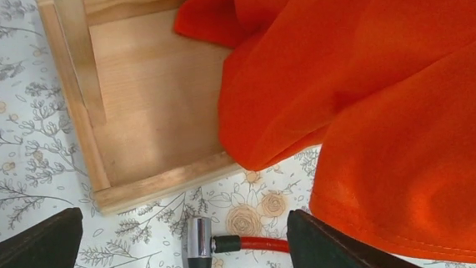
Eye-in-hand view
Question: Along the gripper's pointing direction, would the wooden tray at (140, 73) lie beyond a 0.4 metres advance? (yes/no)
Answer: No.

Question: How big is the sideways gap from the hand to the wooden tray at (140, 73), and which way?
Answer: To be in line with the wooden tray at (140, 73), the fingertips should slide 5.5 centimetres left.

